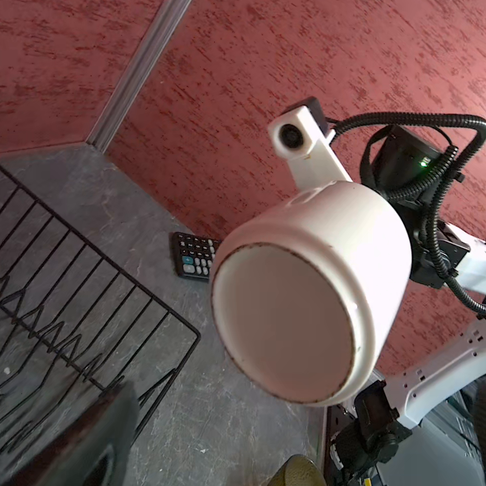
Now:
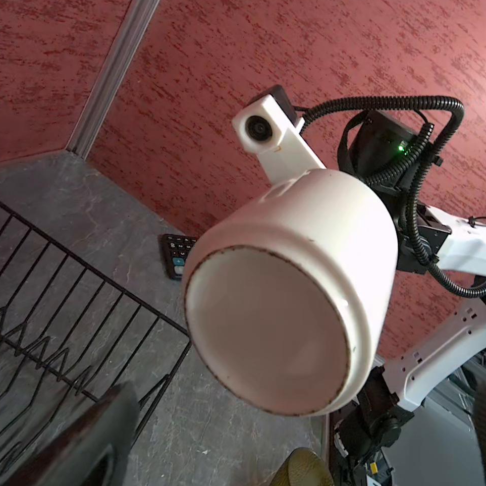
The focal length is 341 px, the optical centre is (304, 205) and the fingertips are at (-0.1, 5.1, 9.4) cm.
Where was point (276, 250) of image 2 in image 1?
[298, 251]
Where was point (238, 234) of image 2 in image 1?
[265, 233]
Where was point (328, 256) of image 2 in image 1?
[343, 261]
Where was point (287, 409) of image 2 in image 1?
[293, 396]
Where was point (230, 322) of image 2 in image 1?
[250, 312]
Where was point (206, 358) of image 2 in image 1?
[225, 341]
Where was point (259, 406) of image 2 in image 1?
[267, 389]
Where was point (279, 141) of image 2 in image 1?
[309, 149]
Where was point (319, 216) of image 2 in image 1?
[339, 223]
